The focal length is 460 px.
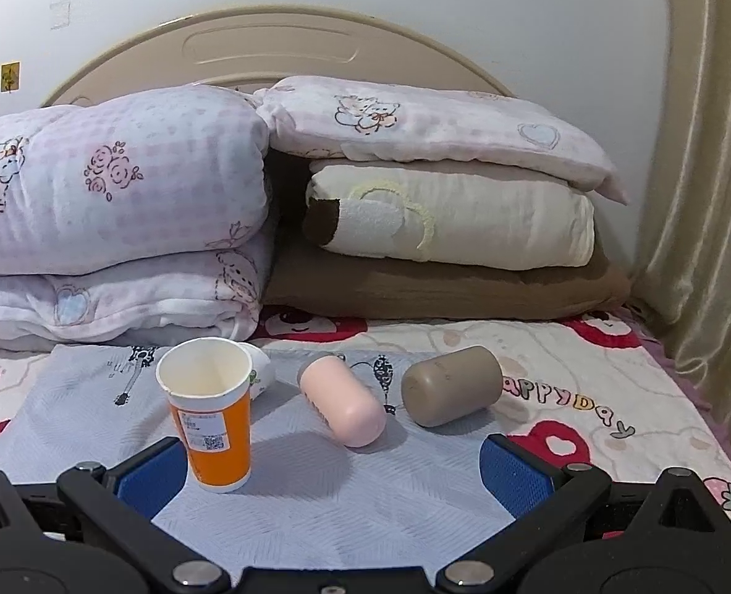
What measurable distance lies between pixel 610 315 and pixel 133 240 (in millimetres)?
836

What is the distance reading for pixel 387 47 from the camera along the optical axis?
0.954m

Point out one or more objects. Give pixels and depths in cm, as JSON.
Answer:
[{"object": "brown cup", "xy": [452, 393], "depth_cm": 48.9}, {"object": "pink cup", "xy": [345, 402], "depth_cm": 47.2}]

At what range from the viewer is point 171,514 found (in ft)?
1.223

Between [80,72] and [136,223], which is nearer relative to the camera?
[136,223]

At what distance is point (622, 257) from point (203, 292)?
1.219 metres

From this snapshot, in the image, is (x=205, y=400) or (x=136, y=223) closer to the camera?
(x=205, y=400)

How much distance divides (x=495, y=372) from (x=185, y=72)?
36.82 inches

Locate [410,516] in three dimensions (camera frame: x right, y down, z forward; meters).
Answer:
(0.045, 0.207, 0.401)

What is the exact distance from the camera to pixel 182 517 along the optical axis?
37.1 centimetres

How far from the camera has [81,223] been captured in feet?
1.698

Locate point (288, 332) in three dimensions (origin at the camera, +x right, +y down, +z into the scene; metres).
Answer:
(-0.123, 0.057, 0.725)

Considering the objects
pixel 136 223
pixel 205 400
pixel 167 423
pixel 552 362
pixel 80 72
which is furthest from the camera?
pixel 80 72

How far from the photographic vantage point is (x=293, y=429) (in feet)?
1.637

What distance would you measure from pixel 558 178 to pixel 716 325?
628 millimetres

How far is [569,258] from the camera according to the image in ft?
2.415

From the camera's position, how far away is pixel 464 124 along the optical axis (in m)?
0.684

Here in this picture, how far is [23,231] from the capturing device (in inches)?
19.82
